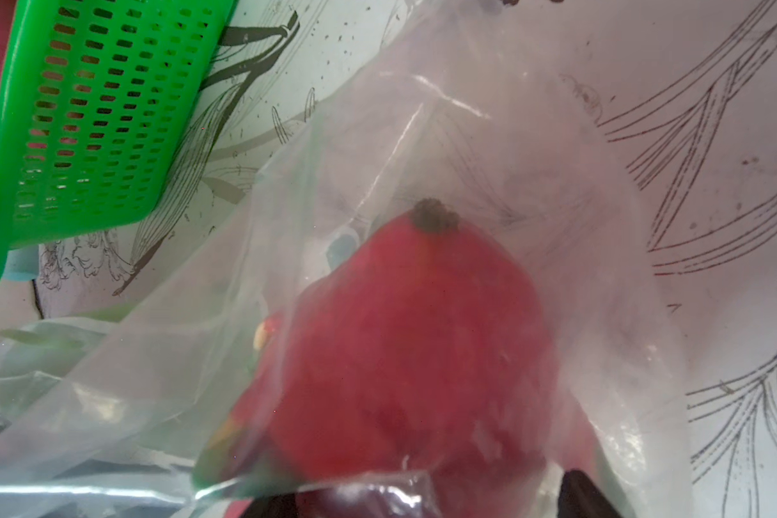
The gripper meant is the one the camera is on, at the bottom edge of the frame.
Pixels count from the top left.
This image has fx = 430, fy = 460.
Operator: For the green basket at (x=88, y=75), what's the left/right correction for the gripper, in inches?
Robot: left 6.3 inches
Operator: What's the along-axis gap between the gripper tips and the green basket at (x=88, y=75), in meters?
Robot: approx. 0.153 meters
